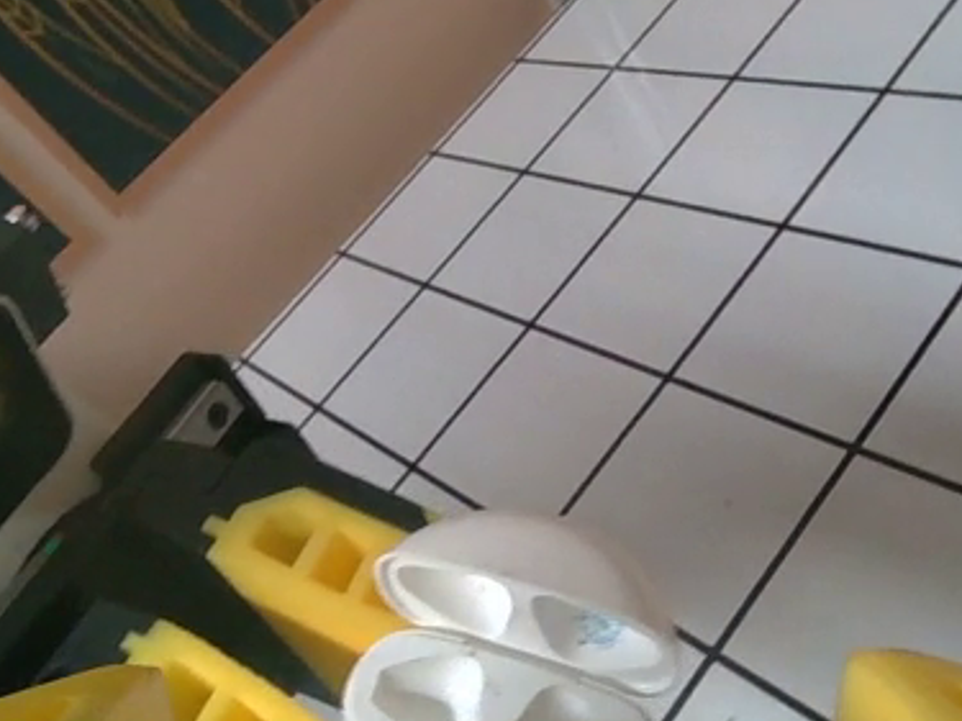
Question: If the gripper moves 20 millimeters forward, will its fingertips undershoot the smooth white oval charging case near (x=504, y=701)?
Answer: Yes.

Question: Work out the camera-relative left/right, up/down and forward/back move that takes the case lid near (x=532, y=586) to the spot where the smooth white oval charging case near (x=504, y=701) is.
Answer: Left by 4 millimeters, then down by 17 millimeters, then forward by 2 millimeters.

